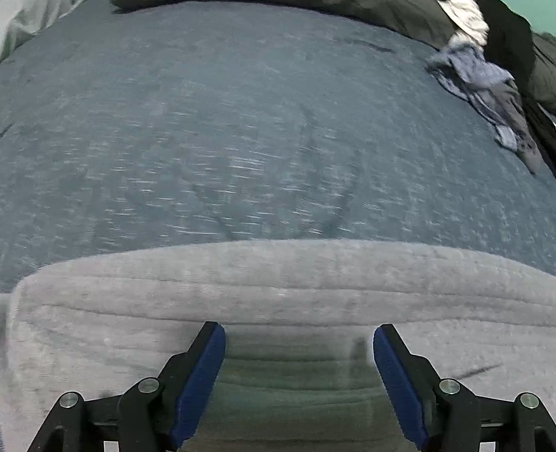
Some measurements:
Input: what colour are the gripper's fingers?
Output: they're a dark navy, almost black.
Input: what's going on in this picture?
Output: a gripper with dark fingers is over a pale grey piece of fabric lying on a larger blue-grey fabric surface, with more cloth bunched up near the top right.
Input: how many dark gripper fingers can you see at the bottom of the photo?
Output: two fingers
Input: How much farther from the viewer is the point at x=510, y=116 than the light grey fleece garment at x=307, y=290? Answer in centimetres.
Output: 15.8
Input: For this image, determine the depth of the blue bedspread at x=201, y=138. Answer in centimetres.
Output: 23.0
